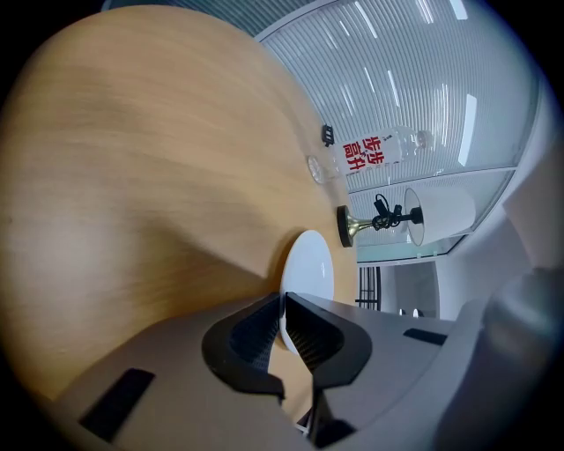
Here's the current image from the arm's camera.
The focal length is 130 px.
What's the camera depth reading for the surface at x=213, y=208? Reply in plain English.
It's about 7.8 cm away.
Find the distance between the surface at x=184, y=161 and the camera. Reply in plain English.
It's 6.4 cm away.
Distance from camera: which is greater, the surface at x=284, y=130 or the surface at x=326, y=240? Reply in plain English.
The surface at x=326, y=240 is further away.
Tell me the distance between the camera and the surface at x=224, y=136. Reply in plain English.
Its depth is about 9.0 cm.
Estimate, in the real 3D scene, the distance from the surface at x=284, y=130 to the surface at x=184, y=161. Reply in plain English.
Approximately 16.9 cm.
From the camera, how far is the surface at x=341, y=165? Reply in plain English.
Approximately 20.3 cm.
